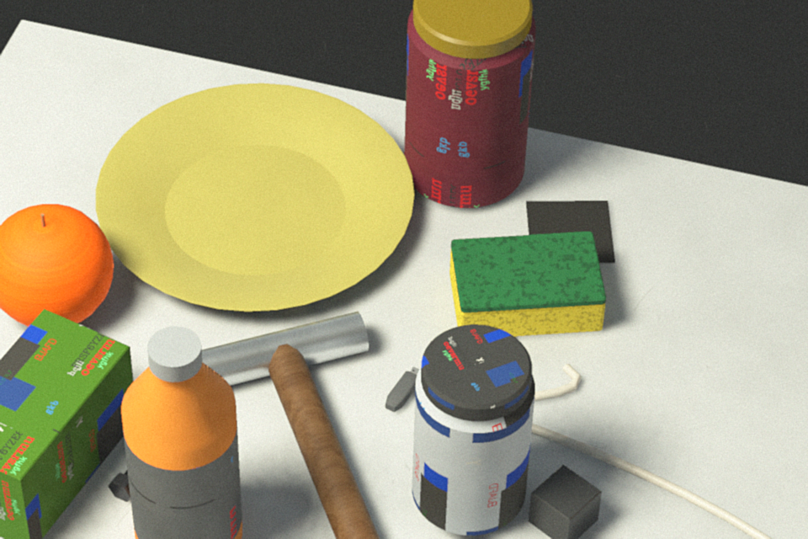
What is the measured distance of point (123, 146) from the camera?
1.659 m

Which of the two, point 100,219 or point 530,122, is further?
point 530,122

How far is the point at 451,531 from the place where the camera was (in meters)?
1.458

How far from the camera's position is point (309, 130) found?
168.6 centimetres

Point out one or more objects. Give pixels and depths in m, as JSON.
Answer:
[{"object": "hammer", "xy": [307, 405], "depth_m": 1.498}, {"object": "plug", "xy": [401, 390], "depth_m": 1.531}]

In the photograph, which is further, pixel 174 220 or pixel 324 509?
pixel 174 220

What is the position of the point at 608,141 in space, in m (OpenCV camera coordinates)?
(0.244, -0.152, 2.862)

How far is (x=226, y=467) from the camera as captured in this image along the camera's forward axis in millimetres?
1386

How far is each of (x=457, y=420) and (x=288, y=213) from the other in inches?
11.97

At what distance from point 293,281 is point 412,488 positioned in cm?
18.9

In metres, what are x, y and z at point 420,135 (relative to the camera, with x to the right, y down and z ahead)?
(0.011, -0.090, 1.613)

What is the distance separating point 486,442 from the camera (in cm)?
139.2

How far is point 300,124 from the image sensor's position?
168.9 centimetres

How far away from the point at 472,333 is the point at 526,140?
26.8 centimetres

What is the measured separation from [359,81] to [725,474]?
4.888ft

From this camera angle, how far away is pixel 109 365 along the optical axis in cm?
145.7

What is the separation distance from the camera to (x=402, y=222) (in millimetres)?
1614
